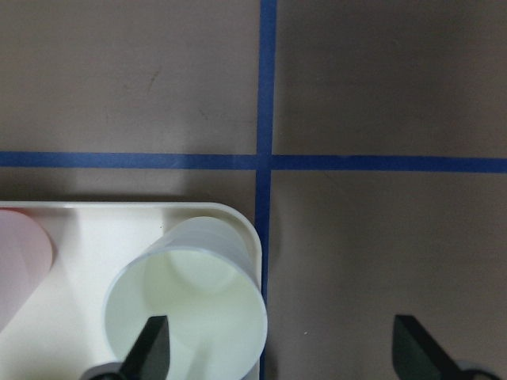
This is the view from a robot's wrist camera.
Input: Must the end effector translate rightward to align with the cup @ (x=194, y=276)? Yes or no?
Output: no
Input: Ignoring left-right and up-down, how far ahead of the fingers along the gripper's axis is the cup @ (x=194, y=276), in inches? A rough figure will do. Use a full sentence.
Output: The approach depth from the fingertips to the cup @ (x=194, y=276) is about 4in.
